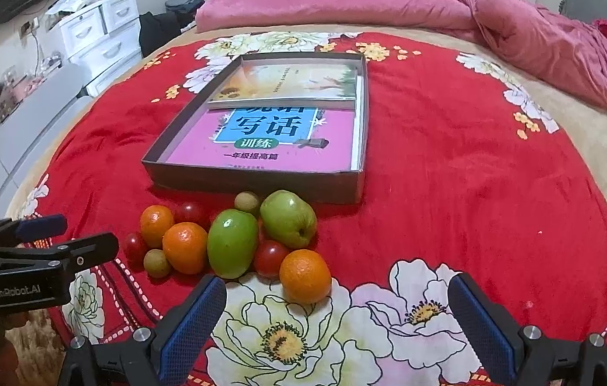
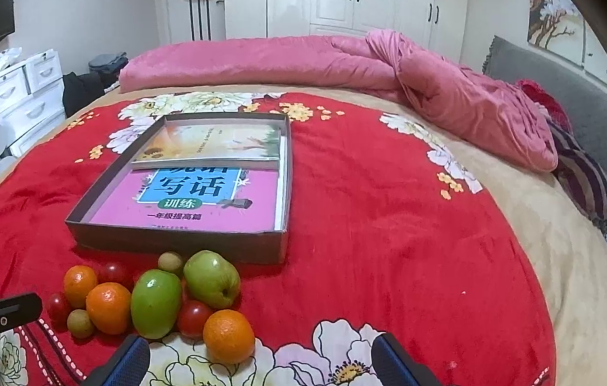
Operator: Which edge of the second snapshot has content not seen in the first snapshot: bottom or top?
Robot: top
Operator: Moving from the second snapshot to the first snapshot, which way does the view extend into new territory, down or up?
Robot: down
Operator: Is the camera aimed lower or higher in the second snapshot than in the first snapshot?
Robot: higher
